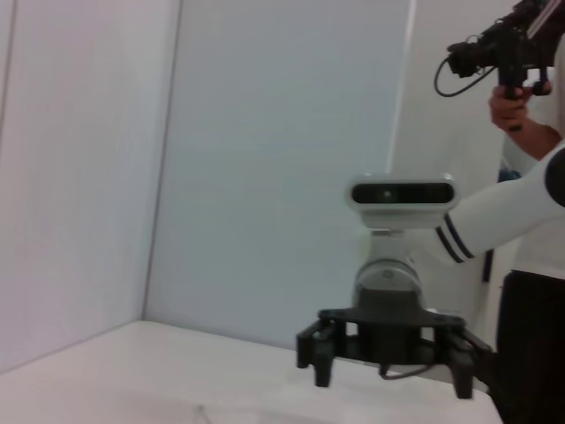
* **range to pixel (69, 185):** 27 inches
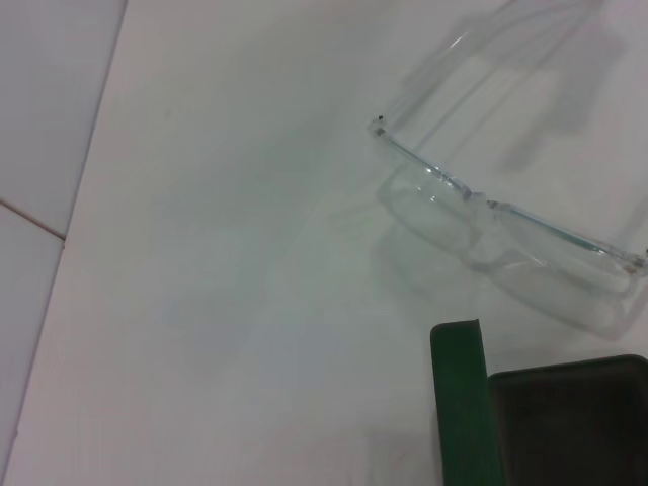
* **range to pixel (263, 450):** 12 inches
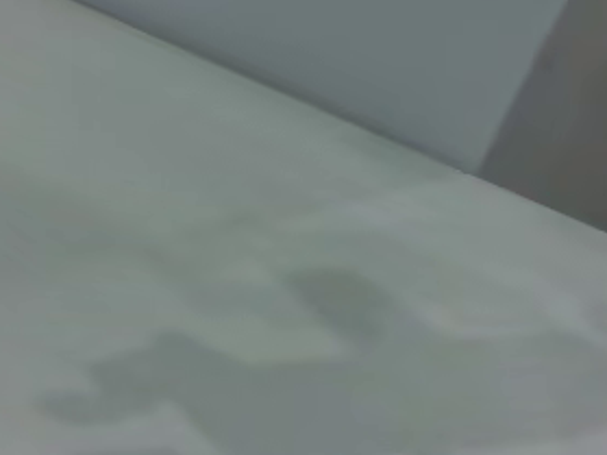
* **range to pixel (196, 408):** 16 inches
